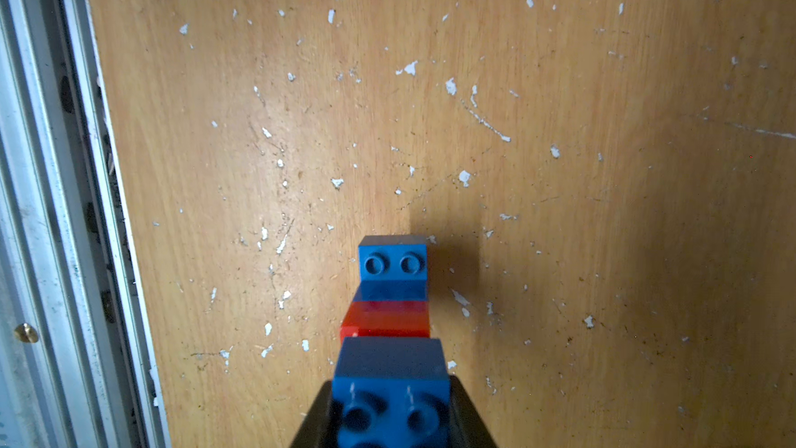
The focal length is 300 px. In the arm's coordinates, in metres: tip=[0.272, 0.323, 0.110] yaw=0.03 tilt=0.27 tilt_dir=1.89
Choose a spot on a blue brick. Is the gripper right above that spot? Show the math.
Blue brick: pixel (391, 381)
Going straight down, the gripper lands at: (382, 395)
Gap right in the picture ≈ 0.003 m
Gap up in the picture ≈ 0.016 m
Picture right, in the arm's axes = (cos(yaw), sin(yaw)) = (cos(0.03), sin(0.03)) = (1.000, 0.030)
Picture up, in the arm's axes = (-sin(yaw), cos(yaw)) = (-0.030, 1.000)
Move = gap right × picture right + gap up × picture up = 0.003 × (1.000, 0.030) + 0.016 × (-0.030, 1.000) = (0.003, 0.016) m
Target = tip + move = (0.272, 0.323) + (0.003, 0.016) = (0.275, 0.339) m
Distance to move = √(0.003² + 0.016²) = 0.016 m
Lined up (within 0.02 m)? 0.016 < 0.02, so yes
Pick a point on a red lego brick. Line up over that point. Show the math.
Red lego brick: pixel (400, 319)
Going straight down, the gripper lands at: (382, 395)
Gap right in the picture ≈ 0.004 m
Gap up in the picture ≈ 0.016 m
Picture right, in the arm's axes = (cos(yaw), sin(yaw)) = (cos(0.03), sin(0.03)) = (1.000, 0.030)
Picture up, in the arm's axes = (-sin(yaw), cos(yaw)) = (-0.030, 1.000)
Move = gap right × picture right + gap up × picture up = 0.004 × (1.000, 0.030) + 0.016 × (-0.030, 1.000) = (0.004, 0.016) m
Target = tip + move = (0.272, 0.323) + (0.004, 0.016) = (0.276, 0.339) m
Distance to move = √(0.004² + 0.016²) = 0.016 m
Already lined up (within 0.02 m)? 0.016 < 0.02, so yes
